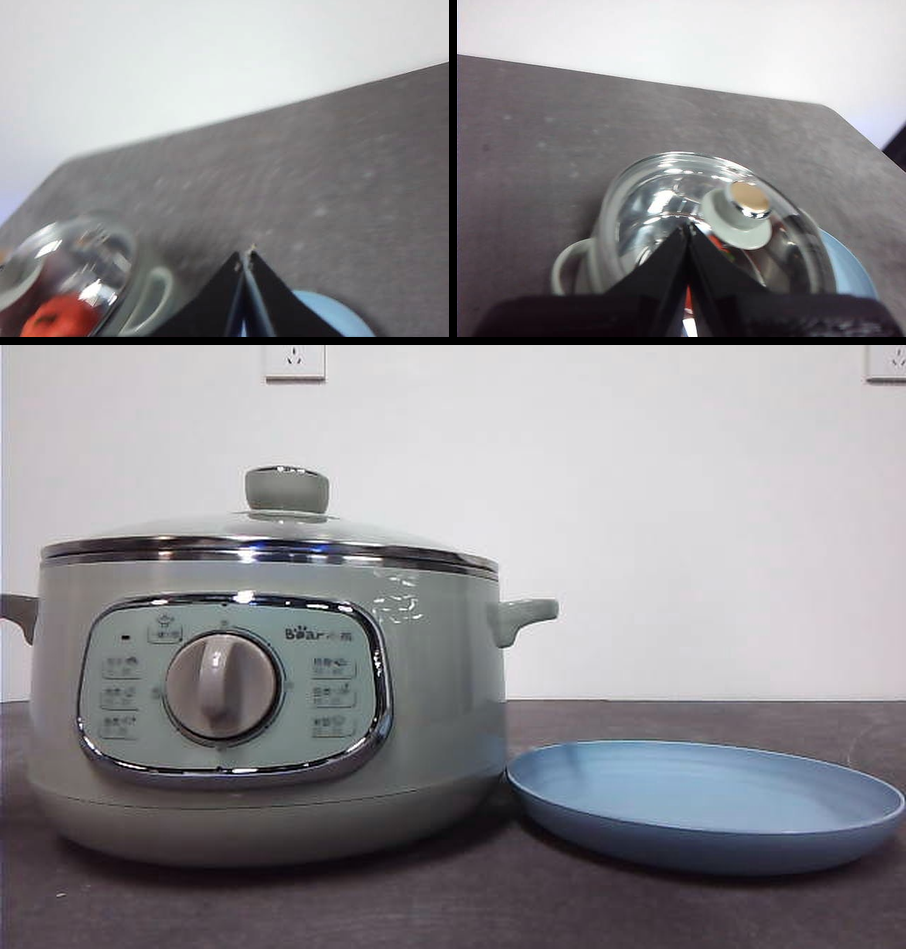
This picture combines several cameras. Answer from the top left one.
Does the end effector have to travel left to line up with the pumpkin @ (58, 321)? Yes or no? Yes.
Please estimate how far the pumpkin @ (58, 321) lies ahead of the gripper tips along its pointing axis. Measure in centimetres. Approximately 20.7 cm.
